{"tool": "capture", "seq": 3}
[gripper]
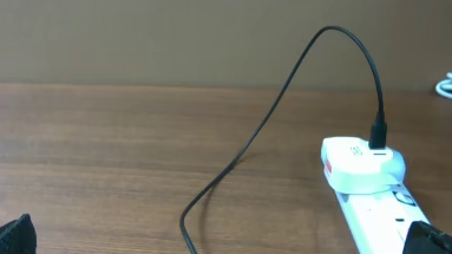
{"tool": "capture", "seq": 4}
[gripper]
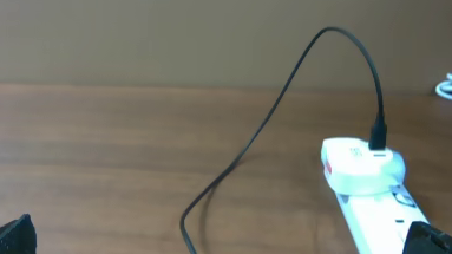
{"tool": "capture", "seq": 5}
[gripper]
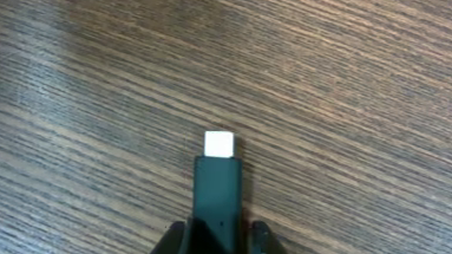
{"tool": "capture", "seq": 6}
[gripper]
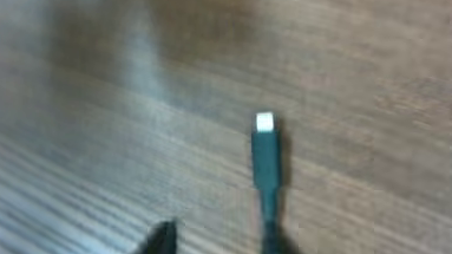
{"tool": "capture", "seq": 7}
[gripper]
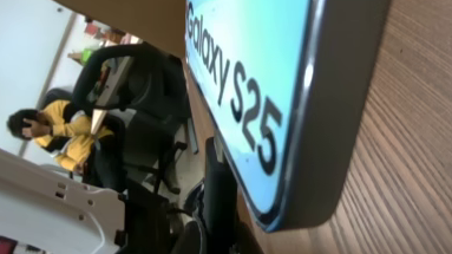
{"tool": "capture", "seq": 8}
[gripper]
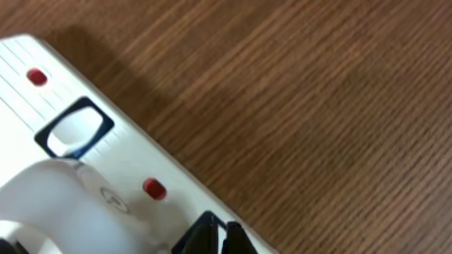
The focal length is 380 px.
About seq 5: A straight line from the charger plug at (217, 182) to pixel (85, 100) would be 4.3 cm long.
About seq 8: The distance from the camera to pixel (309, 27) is 14.0 cm.
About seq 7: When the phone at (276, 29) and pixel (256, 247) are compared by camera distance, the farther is pixel (256, 247).
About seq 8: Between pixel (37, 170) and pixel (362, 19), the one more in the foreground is pixel (37, 170).
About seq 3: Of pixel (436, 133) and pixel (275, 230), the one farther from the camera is pixel (436, 133).
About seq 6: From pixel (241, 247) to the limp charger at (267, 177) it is 3.2 cm.
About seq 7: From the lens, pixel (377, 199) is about 32.0 cm away.
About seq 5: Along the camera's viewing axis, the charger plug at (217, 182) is 9.6 cm out.
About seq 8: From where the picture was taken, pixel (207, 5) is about 14.5 cm away.
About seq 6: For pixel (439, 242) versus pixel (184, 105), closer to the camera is pixel (439, 242).
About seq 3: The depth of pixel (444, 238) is 8.4 cm.
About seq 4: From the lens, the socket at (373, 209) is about 34.5 cm away.
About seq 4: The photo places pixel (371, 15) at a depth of 56.5 cm.
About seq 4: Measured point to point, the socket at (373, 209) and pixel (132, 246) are 21.3 cm apart.
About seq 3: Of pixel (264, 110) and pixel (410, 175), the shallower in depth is pixel (410, 175).
